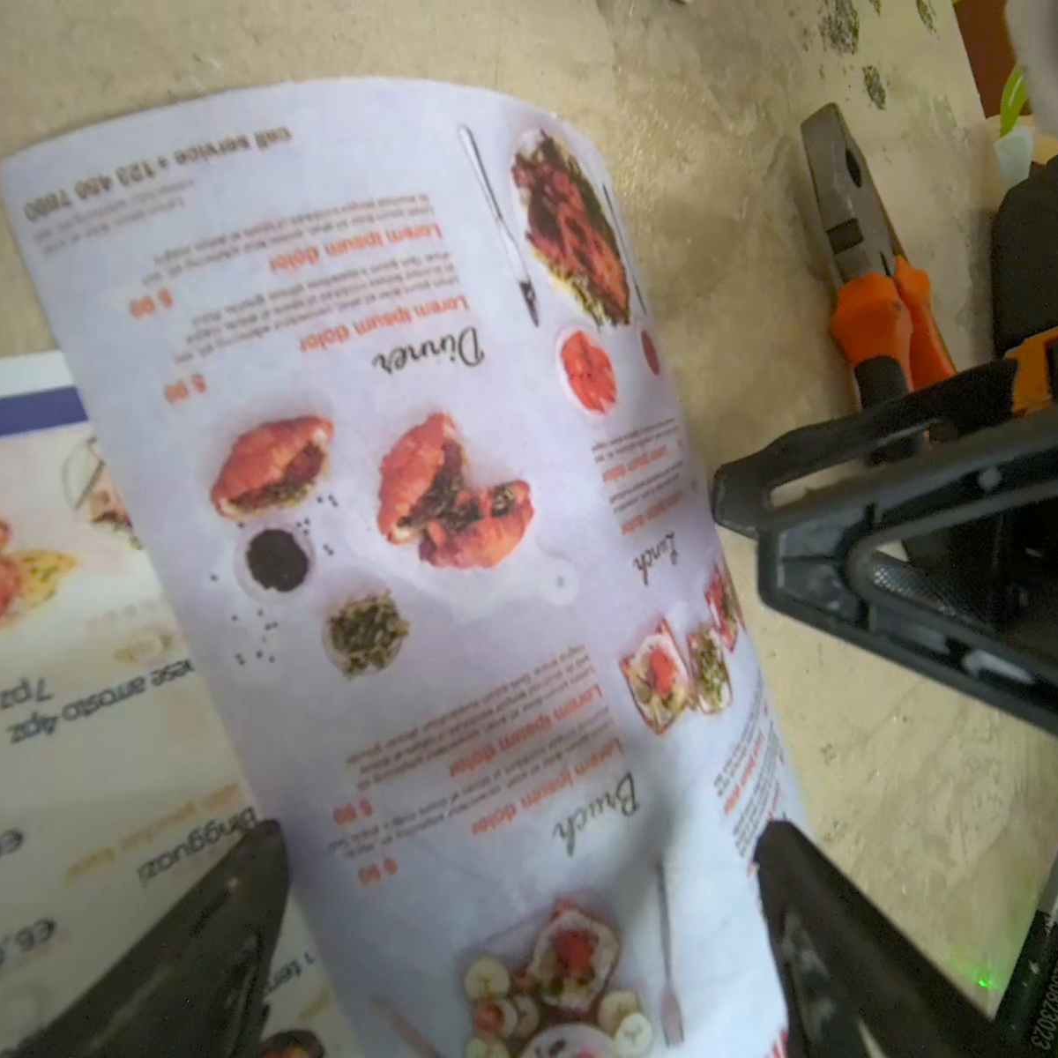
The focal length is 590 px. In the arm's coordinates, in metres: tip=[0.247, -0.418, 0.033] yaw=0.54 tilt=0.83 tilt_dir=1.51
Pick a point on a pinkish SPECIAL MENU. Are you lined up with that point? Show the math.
Pinkish SPECIAL MENU: pixel (337, 277)
Where the gripper would land if lowered straight down: (511, 846)
Gap right in the picture ≈ -0.035 m
Gap up in the picture ≈ 0.088 m
Picture right, in the arm's axes = (cos(yaw), sin(yaw)) = (cos(0.54), sin(0.54)) = (0.858, 0.514)
Picture up, in the arm's axes = (-sin(yaw), cos(yaw)) = (-0.514, 0.858)
Move = gap right * picture right + gap up * picture up = -0.035 * (0.858, 0.514) + 0.088 * (-0.514, 0.858) = (-0.075, 0.058) m
New position = tip + move = (0.247, -0.418) + (-0.075, 0.058) = (0.172, -0.360) m
Length of the move = sqrt((-0.075)^2 + 0.058^2) = 0.095 m
Lined up (within 0.02 m)? 0.095 >= 0.02, so no
